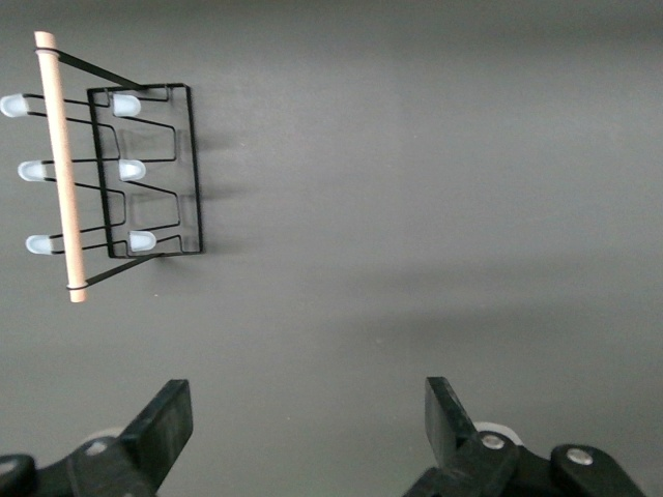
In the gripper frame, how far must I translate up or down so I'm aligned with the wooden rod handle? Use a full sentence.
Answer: The up/down offset of the wooden rod handle from the tool axis, in the gripper's frame, is 8.3 inches up.
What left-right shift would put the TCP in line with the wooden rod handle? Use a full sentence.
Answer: The left-right offset of the wooden rod handle with respect to the end effector is 9.6 inches left.
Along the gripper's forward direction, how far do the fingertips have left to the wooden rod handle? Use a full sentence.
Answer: The axial distance from the jaws to the wooden rod handle is 8.3 inches.
